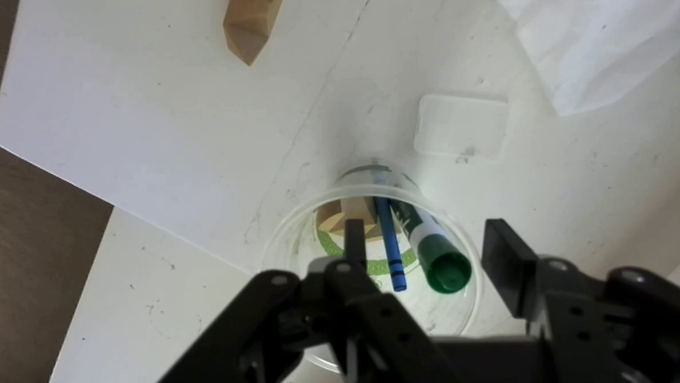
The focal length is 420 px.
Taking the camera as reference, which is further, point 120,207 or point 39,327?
point 39,327

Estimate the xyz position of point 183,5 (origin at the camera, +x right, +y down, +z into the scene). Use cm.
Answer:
(-9.1, -10.9, 24.7)

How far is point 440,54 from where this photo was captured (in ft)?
0.803

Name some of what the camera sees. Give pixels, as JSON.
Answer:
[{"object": "blue crayon", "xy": [391, 244]}]

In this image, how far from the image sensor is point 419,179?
0.277 meters

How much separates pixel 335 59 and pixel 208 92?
83 millimetres

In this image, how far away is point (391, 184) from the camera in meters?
0.258

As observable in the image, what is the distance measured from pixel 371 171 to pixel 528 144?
0.101 meters

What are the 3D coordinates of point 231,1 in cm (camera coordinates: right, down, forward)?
(-5.7, -10.1, 22.4)

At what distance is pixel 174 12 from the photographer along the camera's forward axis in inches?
9.80

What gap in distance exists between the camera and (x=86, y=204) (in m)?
1.454

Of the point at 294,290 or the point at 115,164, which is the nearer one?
the point at 294,290

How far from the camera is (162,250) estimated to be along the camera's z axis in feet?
1.865

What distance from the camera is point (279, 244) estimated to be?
0.989 feet

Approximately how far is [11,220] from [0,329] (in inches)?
21.09

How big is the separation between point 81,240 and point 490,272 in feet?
5.506

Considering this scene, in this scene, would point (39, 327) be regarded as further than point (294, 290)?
Yes

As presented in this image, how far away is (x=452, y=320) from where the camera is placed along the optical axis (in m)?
0.314
